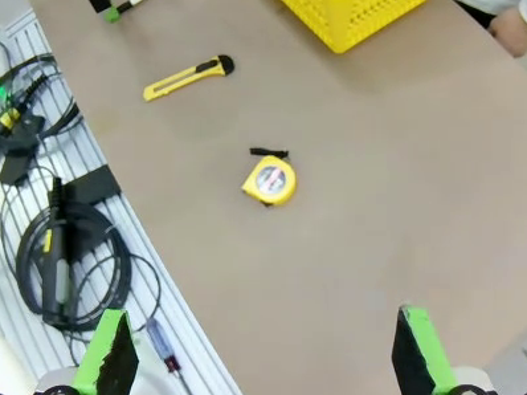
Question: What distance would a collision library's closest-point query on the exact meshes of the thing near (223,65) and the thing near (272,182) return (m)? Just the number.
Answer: 0.13

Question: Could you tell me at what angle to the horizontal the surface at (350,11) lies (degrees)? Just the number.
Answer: 81

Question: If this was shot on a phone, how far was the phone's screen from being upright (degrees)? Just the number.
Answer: 70

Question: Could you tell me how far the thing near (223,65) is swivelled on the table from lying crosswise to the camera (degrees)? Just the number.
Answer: 19

